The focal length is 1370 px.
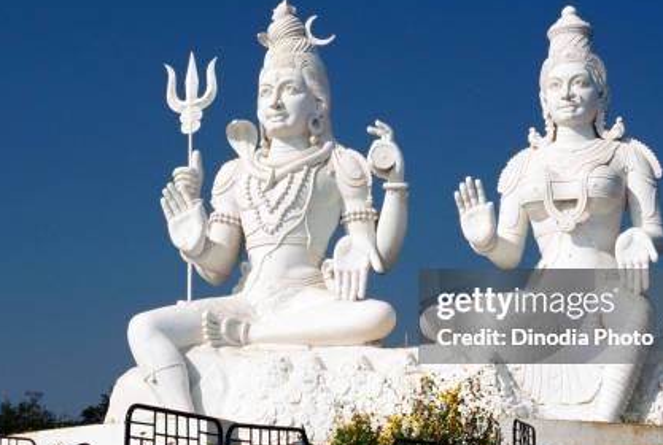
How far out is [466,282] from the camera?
15.2m

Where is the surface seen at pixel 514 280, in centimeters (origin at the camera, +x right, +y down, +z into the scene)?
(202, 64, 1509)

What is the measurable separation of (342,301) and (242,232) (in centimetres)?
178

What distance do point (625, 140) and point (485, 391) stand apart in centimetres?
341

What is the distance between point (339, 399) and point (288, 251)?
88.4 inches

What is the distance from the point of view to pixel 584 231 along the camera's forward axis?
14.8m

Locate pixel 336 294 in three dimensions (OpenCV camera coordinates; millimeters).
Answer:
(52, 795, 15041)

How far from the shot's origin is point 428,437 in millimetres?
12687

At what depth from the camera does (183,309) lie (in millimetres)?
14987

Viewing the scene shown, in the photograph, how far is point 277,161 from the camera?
51.4 feet

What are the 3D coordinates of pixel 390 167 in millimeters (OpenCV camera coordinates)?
(634, -592, 14745)

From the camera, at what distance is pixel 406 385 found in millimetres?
13848

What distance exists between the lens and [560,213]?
1477cm

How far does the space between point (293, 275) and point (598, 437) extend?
13.3ft

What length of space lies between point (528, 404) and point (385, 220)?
2.52 m

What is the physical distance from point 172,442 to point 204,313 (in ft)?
8.39

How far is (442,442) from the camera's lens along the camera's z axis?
1211cm

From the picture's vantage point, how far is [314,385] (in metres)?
13.9
